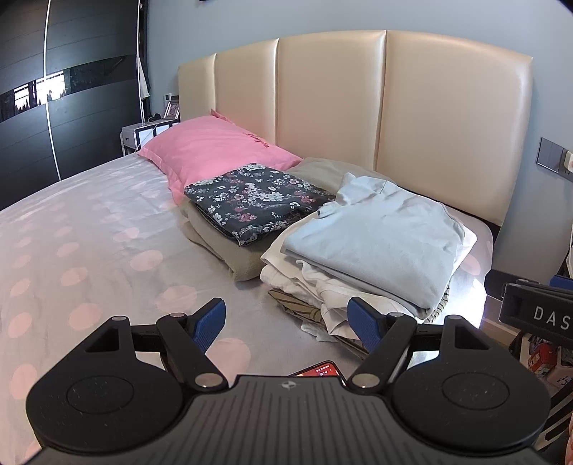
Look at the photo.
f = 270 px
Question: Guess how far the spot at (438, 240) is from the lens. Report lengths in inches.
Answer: 14 in

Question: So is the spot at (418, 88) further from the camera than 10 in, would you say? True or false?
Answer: true

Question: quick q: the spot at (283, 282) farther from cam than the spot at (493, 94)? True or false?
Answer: false

